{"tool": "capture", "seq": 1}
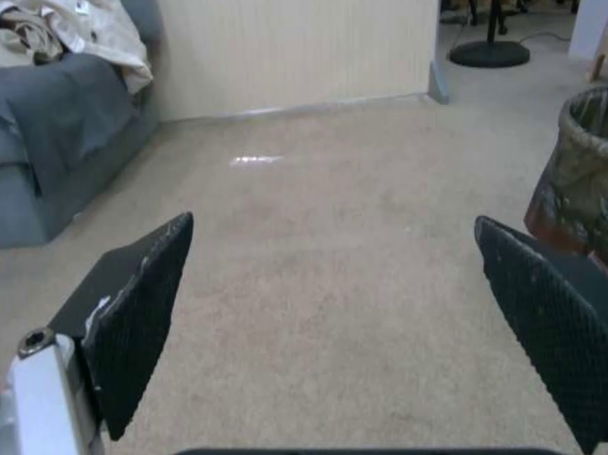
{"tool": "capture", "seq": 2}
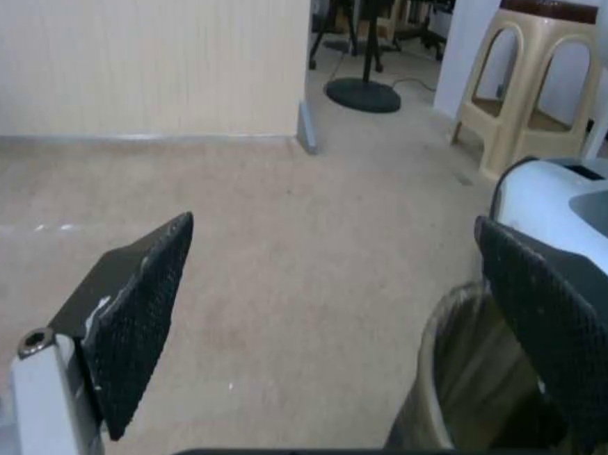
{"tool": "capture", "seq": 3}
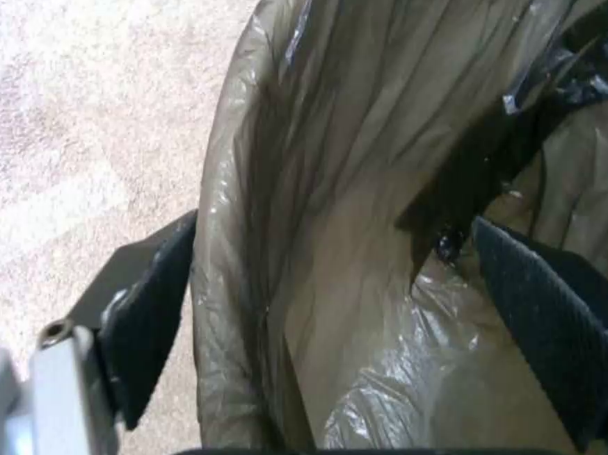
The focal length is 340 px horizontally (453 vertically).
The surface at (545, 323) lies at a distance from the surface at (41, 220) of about 39.8 centimetres.
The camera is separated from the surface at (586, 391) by 7.6 centimetres.
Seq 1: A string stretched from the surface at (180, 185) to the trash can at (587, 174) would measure 94.3 centimetres.
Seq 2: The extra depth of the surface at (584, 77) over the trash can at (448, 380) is 93.0 centimetres.
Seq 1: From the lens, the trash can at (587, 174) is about 41.4 centimetres away.
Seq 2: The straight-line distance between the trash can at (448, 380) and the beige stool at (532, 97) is 109.3 centimetres.
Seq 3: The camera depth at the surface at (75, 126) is 36.5 centimetres.
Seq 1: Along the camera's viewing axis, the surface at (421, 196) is 87.9 centimetres out.
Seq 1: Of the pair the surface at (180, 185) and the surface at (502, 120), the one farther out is the surface at (502, 120).
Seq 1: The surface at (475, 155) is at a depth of 103.6 centimetres.
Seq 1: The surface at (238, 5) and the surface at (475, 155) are 97.2 centimetres apart.
